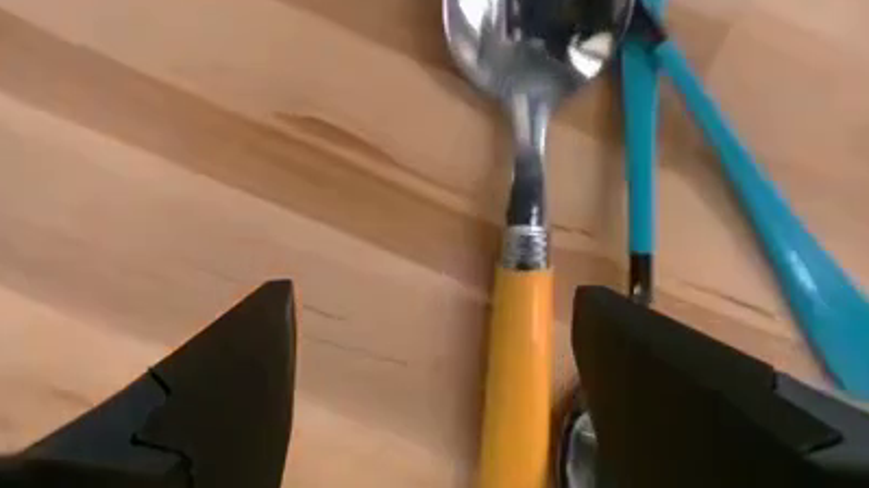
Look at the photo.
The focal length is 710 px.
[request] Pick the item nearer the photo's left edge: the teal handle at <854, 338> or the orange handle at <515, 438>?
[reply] the orange handle
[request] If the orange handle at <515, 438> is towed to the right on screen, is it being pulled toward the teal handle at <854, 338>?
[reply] yes
